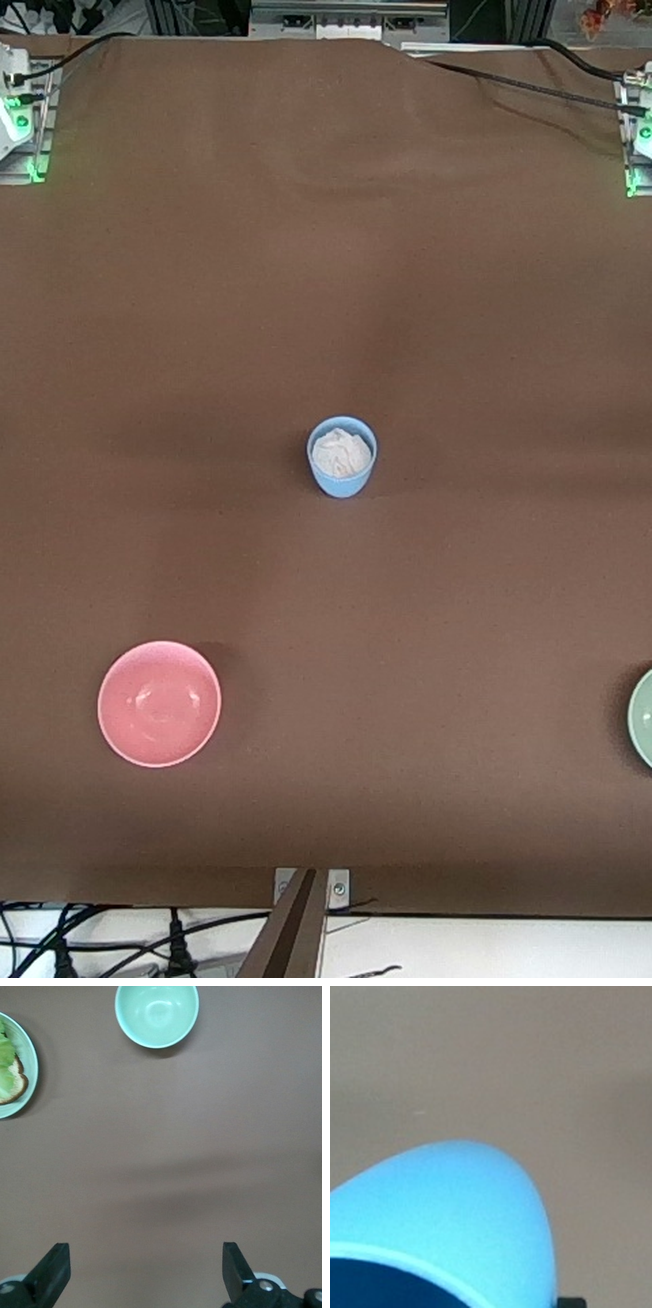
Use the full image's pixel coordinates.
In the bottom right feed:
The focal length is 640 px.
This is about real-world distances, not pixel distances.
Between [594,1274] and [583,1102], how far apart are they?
0.439 ft

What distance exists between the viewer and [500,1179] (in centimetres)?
21.4

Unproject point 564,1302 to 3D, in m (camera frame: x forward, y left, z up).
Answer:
(0.157, -0.018, -0.037)

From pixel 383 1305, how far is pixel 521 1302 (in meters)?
0.085

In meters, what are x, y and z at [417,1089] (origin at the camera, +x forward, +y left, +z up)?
(0.434, 0.047, 0.038)

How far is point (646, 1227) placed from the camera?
0.443m

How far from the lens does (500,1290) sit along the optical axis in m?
0.136

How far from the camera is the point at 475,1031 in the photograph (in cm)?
40.8

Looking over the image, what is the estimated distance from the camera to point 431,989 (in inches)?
15.85

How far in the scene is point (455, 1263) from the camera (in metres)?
0.133

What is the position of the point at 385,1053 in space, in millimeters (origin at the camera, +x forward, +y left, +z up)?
(428, 67, 61)

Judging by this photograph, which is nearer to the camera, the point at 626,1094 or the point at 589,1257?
the point at 626,1094

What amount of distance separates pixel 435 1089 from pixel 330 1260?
24.1 cm

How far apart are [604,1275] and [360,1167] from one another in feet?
0.621

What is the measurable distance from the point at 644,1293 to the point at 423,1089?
0.216 metres

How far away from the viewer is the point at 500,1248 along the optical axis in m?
0.152

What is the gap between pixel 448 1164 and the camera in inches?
7.82

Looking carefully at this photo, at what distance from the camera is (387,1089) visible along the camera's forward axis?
0.439 metres

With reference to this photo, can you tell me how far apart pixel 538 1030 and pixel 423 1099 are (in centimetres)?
9.2
